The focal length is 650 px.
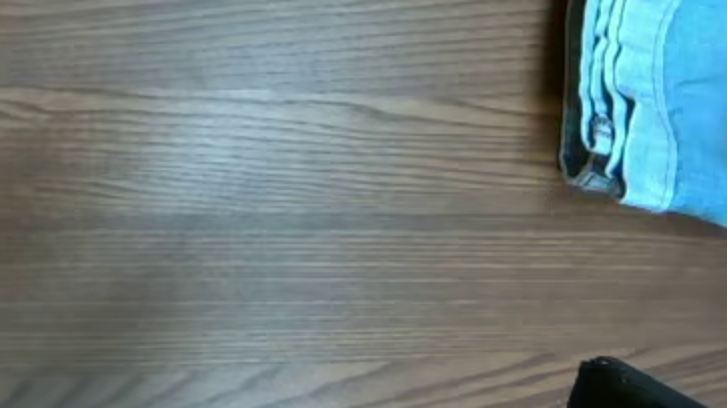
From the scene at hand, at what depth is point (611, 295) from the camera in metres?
0.466

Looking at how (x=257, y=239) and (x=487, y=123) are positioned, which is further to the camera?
(x=487, y=123)

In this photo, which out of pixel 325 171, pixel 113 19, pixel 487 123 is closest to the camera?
pixel 113 19

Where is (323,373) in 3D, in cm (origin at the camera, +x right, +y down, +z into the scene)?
(-2.6, 10.2, 40.4)

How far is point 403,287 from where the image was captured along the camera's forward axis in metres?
0.417

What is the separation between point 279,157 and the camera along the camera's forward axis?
0.386m

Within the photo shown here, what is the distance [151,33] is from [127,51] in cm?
1.7

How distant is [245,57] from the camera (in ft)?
1.230

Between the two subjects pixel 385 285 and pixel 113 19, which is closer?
pixel 113 19

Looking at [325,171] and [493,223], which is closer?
[325,171]

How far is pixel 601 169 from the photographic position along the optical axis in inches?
16.14

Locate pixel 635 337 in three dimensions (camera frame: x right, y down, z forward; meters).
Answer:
(0.180, 0.088, 0.474)

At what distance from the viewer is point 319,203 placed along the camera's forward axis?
1.298ft

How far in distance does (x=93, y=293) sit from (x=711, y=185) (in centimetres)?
36.9

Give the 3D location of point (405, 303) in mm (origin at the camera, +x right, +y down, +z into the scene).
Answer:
(24, 61, 418)

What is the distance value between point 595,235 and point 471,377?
0.126 m

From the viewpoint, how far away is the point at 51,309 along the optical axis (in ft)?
1.144

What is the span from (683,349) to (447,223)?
19.6 cm

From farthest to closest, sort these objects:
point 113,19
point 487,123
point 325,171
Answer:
1. point 487,123
2. point 325,171
3. point 113,19

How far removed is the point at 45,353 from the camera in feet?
1.146

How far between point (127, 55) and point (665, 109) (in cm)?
32.1

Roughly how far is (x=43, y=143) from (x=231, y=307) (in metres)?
0.143

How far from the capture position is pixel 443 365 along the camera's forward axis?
429 mm
